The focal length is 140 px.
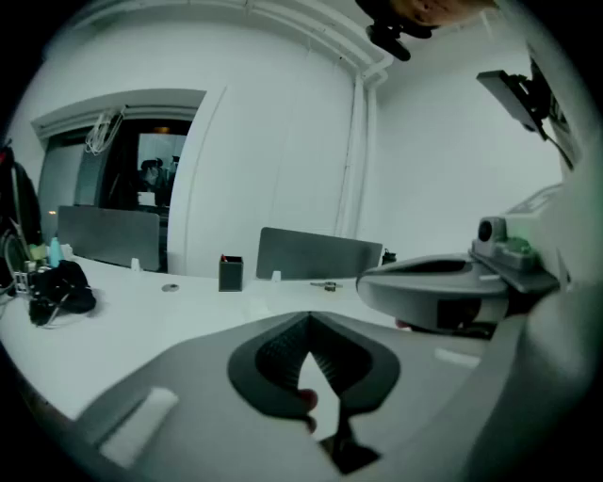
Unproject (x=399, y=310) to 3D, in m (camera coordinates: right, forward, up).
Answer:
(0.061, 0.074, -0.044)

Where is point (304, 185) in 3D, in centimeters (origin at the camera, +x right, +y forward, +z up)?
(0.8, 90.0, 36.5)

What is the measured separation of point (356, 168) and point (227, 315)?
1180 mm

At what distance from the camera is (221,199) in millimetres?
692

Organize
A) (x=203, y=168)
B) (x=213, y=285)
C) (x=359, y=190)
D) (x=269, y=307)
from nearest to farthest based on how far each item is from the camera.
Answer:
(x=269, y=307) → (x=213, y=285) → (x=203, y=168) → (x=359, y=190)

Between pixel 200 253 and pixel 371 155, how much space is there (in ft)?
4.742

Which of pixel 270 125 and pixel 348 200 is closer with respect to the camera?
pixel 270 125

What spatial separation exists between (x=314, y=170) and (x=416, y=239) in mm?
825

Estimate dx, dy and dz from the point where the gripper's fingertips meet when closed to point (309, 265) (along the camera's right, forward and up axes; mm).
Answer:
(21, 583, -70)

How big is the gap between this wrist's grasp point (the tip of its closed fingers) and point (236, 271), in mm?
447

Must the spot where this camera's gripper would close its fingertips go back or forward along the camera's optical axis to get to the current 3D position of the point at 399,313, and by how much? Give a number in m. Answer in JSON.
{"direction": "back", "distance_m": 0.034}

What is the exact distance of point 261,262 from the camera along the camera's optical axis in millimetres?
597

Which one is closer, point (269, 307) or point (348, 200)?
point (269, 307)

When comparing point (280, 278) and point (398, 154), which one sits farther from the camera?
point (398, 154)

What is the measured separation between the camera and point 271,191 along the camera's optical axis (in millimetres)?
812

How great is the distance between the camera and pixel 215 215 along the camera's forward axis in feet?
2.261

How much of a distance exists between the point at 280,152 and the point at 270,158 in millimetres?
80

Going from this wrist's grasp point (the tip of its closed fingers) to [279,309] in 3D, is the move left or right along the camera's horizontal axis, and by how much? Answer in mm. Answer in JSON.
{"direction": "left", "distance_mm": 88}

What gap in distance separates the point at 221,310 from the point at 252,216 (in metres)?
0.546

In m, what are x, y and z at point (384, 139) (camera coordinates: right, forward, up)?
(0.707, 0.982, 0.884)

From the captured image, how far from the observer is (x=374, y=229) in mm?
1043

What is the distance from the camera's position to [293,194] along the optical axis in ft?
2.868

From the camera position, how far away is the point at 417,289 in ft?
0.202

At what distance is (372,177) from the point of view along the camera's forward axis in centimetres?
106.0

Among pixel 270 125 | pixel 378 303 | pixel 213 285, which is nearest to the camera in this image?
pixel 378 303

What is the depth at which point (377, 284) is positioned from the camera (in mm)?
85

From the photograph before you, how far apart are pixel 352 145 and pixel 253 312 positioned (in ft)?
4.111
